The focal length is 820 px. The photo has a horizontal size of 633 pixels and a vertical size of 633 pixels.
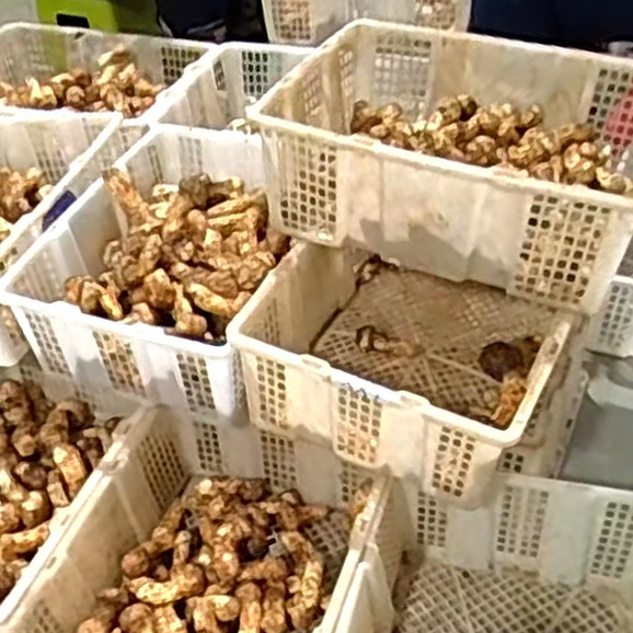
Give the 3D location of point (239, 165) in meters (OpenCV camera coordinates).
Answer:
(-0.126, -0.236, 1.358)

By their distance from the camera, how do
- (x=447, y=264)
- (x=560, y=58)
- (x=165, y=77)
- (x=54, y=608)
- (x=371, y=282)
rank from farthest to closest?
1. (x=165, y=77)
2. (x=371, y=282)
3. (x=560, y=58)
4. (x=447, y=264)
5. (x=54, y=608)

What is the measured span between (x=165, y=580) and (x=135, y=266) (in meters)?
0.421

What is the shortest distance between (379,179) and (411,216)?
0.058 metres

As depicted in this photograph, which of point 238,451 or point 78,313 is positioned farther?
point 238,451

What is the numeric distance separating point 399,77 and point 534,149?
0.869ft

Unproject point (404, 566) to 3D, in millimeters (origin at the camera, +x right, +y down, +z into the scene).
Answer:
(119, 337, 1084)

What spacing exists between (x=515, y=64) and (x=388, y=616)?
29.60 inches

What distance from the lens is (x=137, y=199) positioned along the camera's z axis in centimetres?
123.2

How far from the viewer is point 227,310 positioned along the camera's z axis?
1077 mm

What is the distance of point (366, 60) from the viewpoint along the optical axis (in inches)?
49.82

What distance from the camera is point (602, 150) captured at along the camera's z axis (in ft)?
3.813

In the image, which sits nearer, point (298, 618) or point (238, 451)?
point (298, 618)

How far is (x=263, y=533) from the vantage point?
1.083 m

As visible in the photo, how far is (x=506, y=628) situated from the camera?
1011 mm

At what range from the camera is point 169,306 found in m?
1.097

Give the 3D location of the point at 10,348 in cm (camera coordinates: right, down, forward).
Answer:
(-43.5, 4.6, 115.0)

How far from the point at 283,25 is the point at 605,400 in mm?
1045

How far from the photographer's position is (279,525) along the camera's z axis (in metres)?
1.112

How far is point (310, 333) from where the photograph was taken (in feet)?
3.827

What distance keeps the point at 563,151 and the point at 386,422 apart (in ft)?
1.553

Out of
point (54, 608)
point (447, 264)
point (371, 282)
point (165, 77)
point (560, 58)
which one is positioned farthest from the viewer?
point (165, 77)

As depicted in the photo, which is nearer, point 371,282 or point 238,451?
point 238,451
